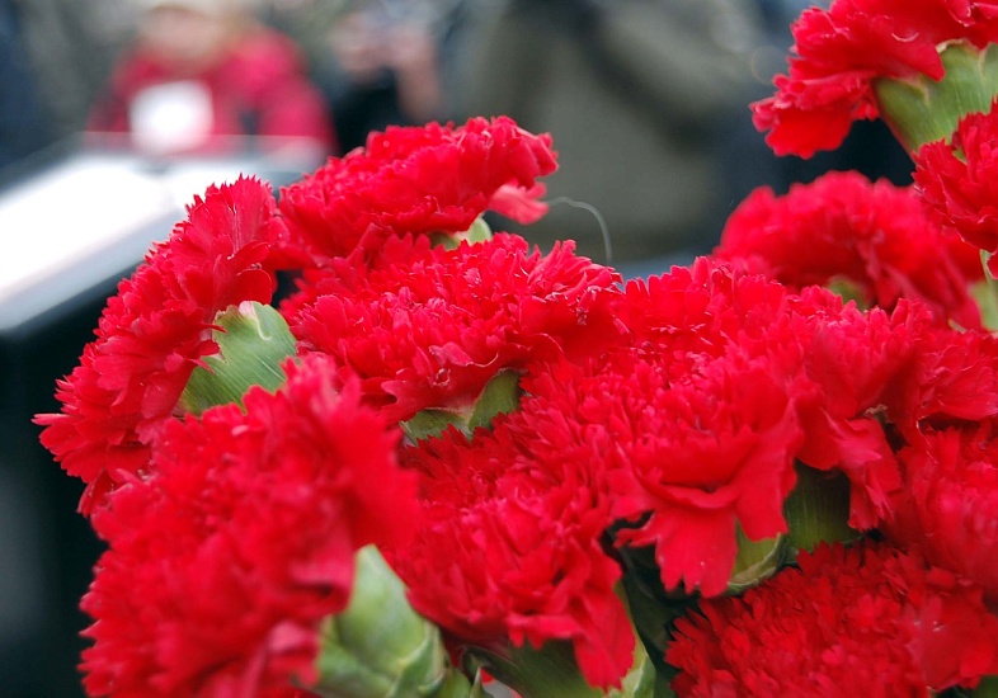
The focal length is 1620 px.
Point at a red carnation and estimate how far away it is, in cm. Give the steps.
Location: (452, 317)
Edge pixels: (295, 333), (617, 297)
Size in pixels = sqrt((617 - 295)^2 + (333 - 297)^2) = 324 px
Physical size: about 6.8 cm
Depth = focal length * physical size / size in pixels = 1620 * 6.8 / 324 = 34.0 cm
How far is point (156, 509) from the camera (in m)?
0.298
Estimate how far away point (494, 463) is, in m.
0.330
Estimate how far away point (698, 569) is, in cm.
30.8
